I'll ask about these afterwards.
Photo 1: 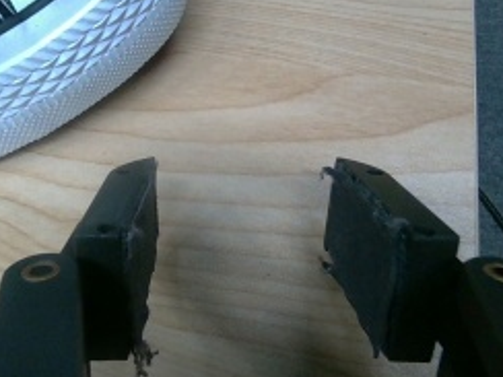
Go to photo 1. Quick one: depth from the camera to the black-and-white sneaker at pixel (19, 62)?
Close to 10.3 centimeters.

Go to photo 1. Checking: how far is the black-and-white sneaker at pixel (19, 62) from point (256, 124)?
6.6 centimeters or so.

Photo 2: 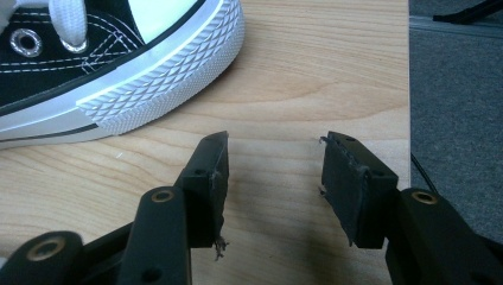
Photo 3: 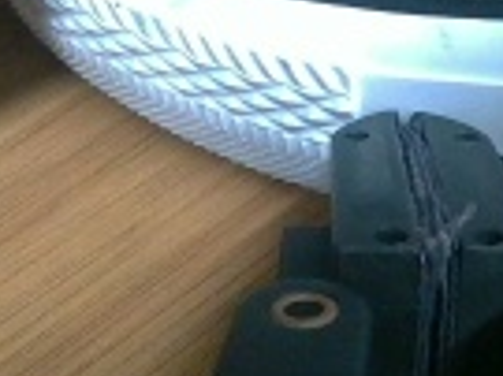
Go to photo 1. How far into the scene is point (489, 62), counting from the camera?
96.7 centimeters or so.

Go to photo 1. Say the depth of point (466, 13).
Roughly 15.5 centimeters.

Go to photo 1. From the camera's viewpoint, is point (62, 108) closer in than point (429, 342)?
Nope

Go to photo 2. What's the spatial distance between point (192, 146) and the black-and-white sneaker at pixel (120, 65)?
4.7 centimeters or so.

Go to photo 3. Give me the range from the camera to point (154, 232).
I'd say 13.1 centimeters.

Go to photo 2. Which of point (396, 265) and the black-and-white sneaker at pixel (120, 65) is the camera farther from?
My answer is the black-and-white sneaker at pixel (120, 65).

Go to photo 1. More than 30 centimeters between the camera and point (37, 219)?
Nope

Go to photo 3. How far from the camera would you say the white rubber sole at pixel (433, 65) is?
9.6 centimeters from the camera.

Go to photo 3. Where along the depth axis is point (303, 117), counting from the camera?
11.5 centimeters from the camera.

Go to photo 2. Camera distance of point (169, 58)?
Estimated at 10.9 centimeters.

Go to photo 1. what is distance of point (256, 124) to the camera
It's roughly 13.3 centimeters from the lens.

